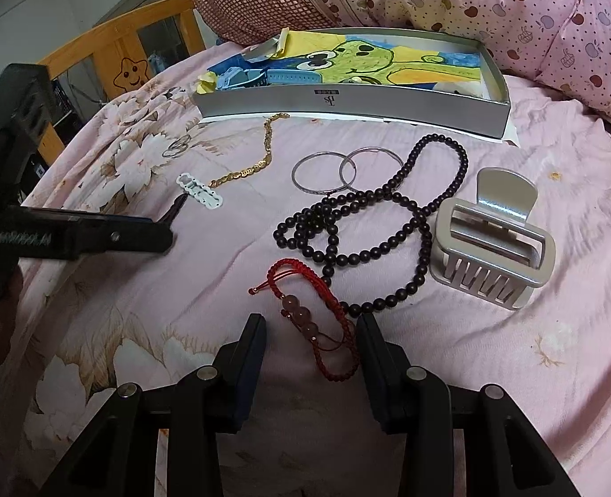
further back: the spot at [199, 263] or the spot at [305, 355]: spot at [199, 263]
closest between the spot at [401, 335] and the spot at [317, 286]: spot at [401, 335]
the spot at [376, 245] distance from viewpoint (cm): 13.9
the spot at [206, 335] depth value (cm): 12.4
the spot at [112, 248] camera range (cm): 12.4
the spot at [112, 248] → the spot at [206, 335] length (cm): 7.2
